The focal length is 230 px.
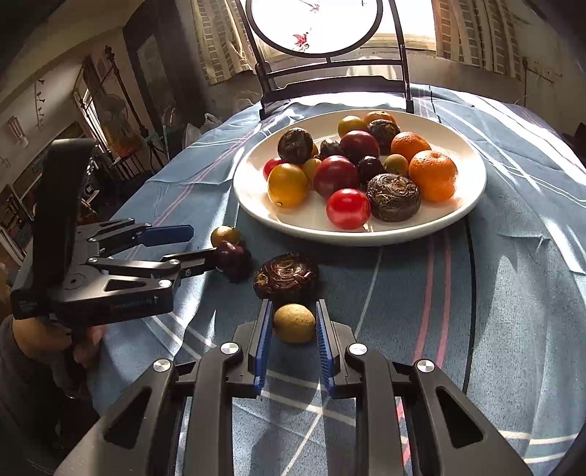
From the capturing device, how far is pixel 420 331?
0.363 feet

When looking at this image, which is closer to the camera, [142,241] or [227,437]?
[227,437]

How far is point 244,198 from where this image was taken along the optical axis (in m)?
0.184

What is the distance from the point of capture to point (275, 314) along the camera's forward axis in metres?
0.122

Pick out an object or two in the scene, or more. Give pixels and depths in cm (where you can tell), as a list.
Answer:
- longan (294,323): 11.5 cm
- plate (256,205)
- chestnut (286,278): 13.1 cm

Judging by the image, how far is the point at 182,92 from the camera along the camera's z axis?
117.2 cm

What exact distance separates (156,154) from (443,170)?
2305 mm

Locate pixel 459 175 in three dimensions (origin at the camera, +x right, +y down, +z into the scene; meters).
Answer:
(0.156, -0.071, 0.164)

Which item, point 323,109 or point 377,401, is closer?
point 377,401

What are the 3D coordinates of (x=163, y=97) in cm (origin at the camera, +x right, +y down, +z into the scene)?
(-99.5, -115.3, 120.2)

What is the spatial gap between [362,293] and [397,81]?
0.488 metres

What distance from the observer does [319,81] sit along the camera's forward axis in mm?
427

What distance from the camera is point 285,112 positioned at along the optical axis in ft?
1.377

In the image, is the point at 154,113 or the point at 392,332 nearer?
the point at 392,332

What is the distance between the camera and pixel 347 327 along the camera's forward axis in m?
0.095

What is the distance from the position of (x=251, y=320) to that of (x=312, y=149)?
0.162 m

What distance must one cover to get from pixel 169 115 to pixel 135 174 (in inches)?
64.00

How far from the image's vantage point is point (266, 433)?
91mm
